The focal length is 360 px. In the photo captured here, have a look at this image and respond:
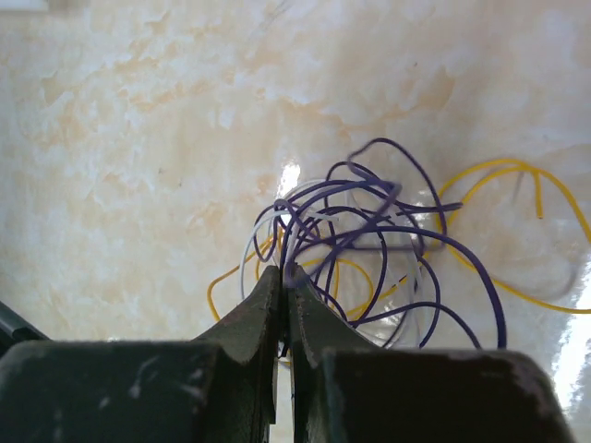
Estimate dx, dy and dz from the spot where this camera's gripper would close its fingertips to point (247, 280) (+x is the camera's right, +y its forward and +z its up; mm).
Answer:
(-28, 93, -17)

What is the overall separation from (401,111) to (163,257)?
0.20 metres

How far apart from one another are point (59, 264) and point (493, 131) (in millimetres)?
379

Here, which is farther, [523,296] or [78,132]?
[78,132]

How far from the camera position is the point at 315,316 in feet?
0.30

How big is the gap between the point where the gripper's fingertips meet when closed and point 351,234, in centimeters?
6.9

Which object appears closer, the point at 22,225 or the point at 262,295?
the point at 262,295

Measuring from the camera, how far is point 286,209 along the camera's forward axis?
22.3 cm

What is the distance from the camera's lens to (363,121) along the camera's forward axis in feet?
0.66

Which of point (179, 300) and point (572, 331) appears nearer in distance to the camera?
point (572, 331)

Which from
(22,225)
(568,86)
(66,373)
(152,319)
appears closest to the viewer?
(66,373)

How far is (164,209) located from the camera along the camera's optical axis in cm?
27.7

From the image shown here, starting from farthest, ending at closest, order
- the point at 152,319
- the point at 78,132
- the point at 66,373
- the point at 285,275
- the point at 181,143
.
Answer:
the point at 78,132, the point at 152,319, the point at 181,143, the point at 285,275, the point at 66,373

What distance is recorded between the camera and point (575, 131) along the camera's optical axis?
0.511 ft

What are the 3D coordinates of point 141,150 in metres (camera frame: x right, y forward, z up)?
(-0.122, 0.286, 0.059)

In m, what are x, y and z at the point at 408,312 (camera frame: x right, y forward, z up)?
(0.060, 0.193, -0.047)

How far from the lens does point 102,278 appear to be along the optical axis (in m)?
0.32

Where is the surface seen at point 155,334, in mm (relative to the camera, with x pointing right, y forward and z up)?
(-112, 287, -88)

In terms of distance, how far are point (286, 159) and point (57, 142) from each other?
25.4 cm

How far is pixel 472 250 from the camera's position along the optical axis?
177mm

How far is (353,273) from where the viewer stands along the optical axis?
207 millimetres

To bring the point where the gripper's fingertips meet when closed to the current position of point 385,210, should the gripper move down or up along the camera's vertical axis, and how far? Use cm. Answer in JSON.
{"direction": "up", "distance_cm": 2.8}

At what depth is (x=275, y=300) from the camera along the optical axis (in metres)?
0.10

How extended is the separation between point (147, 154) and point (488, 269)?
0.818 ft

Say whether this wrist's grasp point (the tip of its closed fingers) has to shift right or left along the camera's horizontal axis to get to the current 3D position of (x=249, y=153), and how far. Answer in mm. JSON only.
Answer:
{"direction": "left", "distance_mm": 26}

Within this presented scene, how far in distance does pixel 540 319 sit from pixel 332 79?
0.16 m

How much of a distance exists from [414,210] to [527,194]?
51 mm
